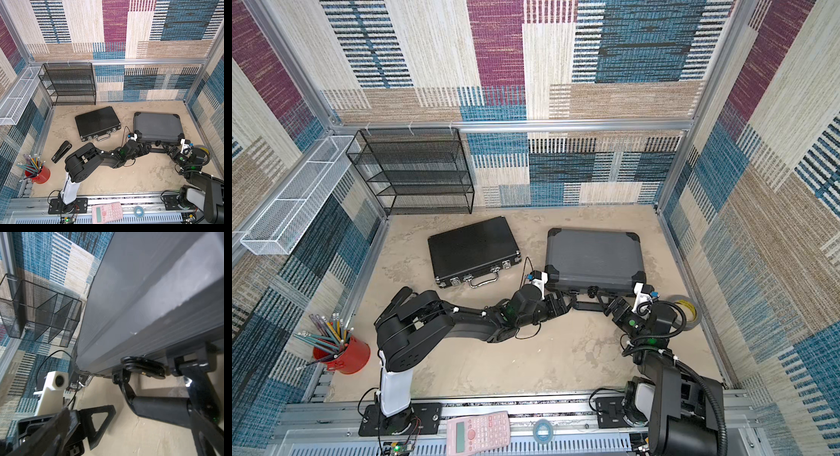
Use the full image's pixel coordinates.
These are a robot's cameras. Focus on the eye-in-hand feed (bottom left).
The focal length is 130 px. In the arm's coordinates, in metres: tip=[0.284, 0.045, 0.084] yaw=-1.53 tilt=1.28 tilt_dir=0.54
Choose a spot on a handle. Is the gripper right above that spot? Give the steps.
Handle: at (158, 406)
Going straight down, the gripper lands at: (177, 417)
Error right in the image ≈ -0.021 m
Error up in the image ≈ 0.010 m
Image right, in the arm's axes = (cos(yaw), sin(yaw)) = (cos(-1.53), sin(-1.53)) = (0.041, -0.999)
Image up, in the arm's axes = (-sin(yaw), cos(yaw)) = (0.999, 0.041)
Move = error right · image right + error up · image up = -0.021 · (0.041, -0.999) + 0.010 · (0.999, 0.041) = (0.009, 0.021) m
Target = tip + move = (0.284, 0.045) + (0.009, 0.021) = (0.293, 0.066) m
Length of the move = √(0.009² + 0.021²) = 0.023 m
Lined up (within 0.02 m)? 0.023 ≥ 0.02, so no
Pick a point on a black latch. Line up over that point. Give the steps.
Black latch: at (143, 368)
Going straight down, the gripper lands at: (177, 417)
Error right in the image ≈ -0.007 m
Error up in the image ≈ 0.040 m
Image right, in the arm's axes = (cos(yaw), sin(yaw)) = (cos(-1.53), sin(-1.53)) = (0.041, -0.999)
Image up, in the arm's axes = (-sin(yaw), cos(yaw)) = (0.999, 0.041)
Move = error right · image right + error up · image up = -0.007 · (0.041, -0.999) + 0.040 · (0.999, 0.041) = (0.040, 0.009) m
Target = tip + move = (0.284, 0.045) + (0.040, 0.009) = (0.324, 0.054) m
Length of the move = √(0.040² + 0.009²) = 0.041 m
Lined up already (within 0.02 m)? 0.041 ≥ 0.02, so no
